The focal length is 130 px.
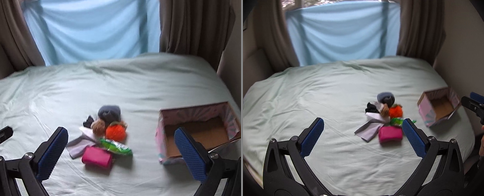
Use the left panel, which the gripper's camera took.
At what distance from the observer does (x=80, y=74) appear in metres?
0.799

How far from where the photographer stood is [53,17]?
841 millimetres

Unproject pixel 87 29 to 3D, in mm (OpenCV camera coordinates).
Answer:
(-284, -582, 937)

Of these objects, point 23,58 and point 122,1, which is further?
point 23,58

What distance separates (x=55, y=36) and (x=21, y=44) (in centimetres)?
34.7

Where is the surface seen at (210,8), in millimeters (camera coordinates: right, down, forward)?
(642, -624, 539)

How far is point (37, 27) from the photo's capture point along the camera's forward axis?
891 mm

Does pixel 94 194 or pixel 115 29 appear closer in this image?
pixel 94 194

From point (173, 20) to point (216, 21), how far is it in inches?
14.94

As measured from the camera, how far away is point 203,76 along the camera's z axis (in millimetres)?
634

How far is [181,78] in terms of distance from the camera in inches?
25.62

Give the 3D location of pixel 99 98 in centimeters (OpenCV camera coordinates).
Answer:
(-10.7, 0.2, 63.1)

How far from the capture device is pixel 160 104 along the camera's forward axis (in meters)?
0.557

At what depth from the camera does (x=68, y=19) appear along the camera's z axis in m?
0.868

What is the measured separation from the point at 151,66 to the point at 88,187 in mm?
696

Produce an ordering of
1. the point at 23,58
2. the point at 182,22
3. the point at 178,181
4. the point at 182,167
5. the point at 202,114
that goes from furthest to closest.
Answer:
the point at 23,58, the point at 182,22, the point at 202,114, the point at 182,167, the point at 178,181

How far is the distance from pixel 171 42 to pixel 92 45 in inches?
26.83

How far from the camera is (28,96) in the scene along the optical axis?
719mm

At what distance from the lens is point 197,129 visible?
42.7 centimetres

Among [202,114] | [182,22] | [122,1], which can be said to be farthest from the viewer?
[122,1]

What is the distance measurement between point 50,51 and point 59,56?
0.389 feet

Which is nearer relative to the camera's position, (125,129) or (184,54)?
(125,129)

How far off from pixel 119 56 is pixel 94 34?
315 millimetres
